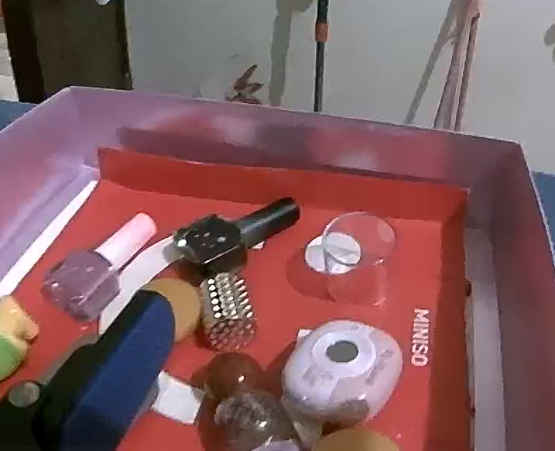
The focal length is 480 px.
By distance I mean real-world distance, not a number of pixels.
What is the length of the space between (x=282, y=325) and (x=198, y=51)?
4.402ft

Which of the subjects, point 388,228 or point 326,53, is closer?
point 388,228

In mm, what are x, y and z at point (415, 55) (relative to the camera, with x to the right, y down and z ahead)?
(374, -468, 1211)

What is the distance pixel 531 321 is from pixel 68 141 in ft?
1.069

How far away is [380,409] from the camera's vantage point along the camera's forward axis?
0.186 meters

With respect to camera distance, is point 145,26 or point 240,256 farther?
point 145,26

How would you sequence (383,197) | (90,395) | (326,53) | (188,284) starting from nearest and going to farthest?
1. (90,395)
2. (188,284)
3. (383,197)
4. (326,53)

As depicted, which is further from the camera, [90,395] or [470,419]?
[470,419]

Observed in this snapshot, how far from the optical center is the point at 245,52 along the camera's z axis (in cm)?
136.9

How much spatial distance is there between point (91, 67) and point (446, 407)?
115.0cm

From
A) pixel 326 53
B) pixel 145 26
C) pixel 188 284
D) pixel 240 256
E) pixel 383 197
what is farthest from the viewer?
pixel 145 26

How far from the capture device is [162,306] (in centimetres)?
11.2

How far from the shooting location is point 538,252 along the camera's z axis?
0.621 feet

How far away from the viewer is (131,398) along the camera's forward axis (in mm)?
94

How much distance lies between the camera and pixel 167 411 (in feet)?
0.670

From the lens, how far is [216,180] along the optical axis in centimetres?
31.1

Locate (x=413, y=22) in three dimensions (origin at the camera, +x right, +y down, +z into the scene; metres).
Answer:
(0.358, -0.544, 1.156)

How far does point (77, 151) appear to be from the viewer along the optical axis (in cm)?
34.7

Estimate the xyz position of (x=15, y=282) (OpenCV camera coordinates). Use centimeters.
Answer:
(-16.7, 4.0, 26.6)

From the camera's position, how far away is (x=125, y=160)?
324 millimetres

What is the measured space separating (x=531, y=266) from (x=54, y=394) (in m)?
0.195

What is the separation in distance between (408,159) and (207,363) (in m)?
0.163

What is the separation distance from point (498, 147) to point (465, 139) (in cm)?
2.1
